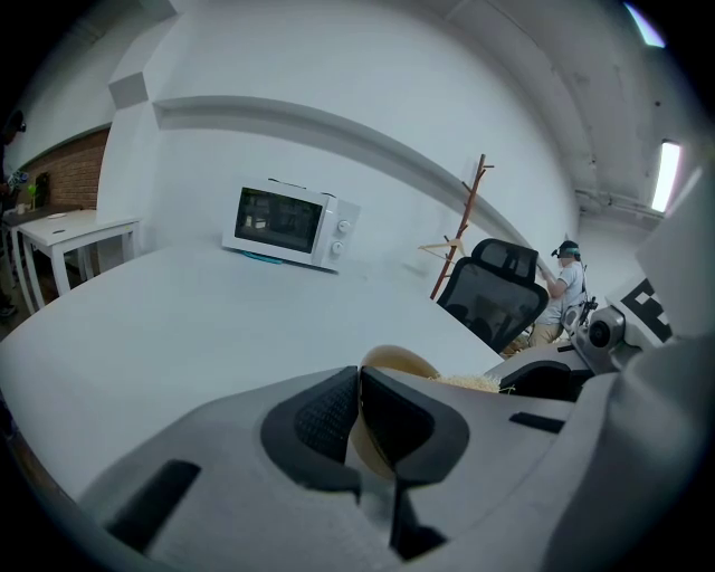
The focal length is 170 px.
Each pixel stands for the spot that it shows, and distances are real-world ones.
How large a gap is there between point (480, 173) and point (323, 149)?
3.259 feet

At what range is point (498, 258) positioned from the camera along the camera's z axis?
68.9 cm

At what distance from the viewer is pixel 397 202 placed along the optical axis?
101.2 cm

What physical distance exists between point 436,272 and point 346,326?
1.21 m

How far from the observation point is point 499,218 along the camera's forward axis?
115.2 cm

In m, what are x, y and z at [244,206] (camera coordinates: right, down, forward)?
(-0.351, -0.248, 0.438)

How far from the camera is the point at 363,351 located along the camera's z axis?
269 mm

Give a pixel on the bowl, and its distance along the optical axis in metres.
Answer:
[399, 363], 0.152 metres

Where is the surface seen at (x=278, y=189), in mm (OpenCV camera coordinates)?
(-240, -296, 448)

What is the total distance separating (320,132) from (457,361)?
1198 millimetres

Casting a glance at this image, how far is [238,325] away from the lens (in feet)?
0.73

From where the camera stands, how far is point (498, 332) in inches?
24.49

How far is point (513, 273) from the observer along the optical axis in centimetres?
61.9

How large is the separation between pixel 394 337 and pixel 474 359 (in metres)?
0.21

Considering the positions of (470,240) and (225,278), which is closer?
(225,278)

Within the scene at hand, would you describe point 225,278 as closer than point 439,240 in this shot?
Yes

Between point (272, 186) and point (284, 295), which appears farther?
point (272, 186)

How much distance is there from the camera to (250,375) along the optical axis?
0.16m
